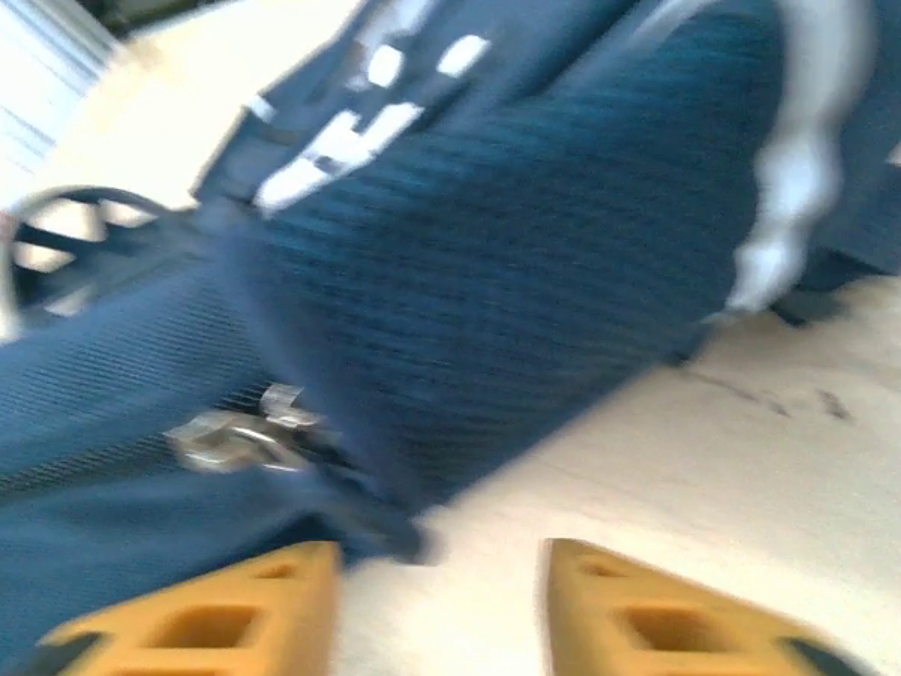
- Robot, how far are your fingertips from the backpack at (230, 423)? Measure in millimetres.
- approximately 48 mm
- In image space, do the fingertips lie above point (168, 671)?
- yes
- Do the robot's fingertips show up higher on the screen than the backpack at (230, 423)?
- no
